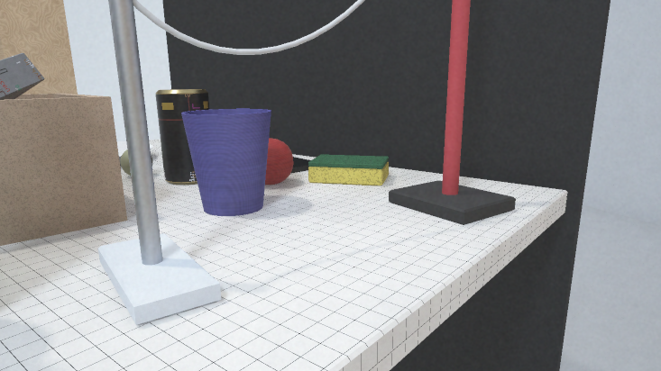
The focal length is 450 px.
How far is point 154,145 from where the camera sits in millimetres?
964

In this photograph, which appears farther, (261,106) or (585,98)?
(261,106)

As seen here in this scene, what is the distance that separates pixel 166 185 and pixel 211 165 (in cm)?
18.9

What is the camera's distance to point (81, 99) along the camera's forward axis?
40.3cm

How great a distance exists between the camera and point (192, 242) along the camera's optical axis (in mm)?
383

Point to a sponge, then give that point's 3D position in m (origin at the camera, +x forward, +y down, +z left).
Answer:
(349, 169), at (0.579, -0.020, -0.024)

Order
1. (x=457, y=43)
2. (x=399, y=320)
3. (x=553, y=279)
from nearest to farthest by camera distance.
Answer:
(x=399, y=320), (x=457, y=43), (x=553, y=279)

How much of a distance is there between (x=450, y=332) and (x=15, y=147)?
62.6 centimetres

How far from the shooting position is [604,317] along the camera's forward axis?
5.016 feet

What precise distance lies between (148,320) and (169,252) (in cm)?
7.4

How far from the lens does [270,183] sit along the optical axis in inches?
22.60

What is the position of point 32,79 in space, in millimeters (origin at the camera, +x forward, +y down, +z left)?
(438, -102, 288)

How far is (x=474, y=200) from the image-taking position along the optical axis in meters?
0.448

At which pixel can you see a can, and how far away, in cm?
[176, 132], 57.5 cm

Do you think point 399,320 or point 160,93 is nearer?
point 399,320

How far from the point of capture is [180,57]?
1039mm

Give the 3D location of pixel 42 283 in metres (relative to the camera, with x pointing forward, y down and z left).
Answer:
(0.308, 0.067, 0.198)

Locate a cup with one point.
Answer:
[229, 158]

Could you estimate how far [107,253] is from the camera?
320mm

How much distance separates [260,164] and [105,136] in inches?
5.72
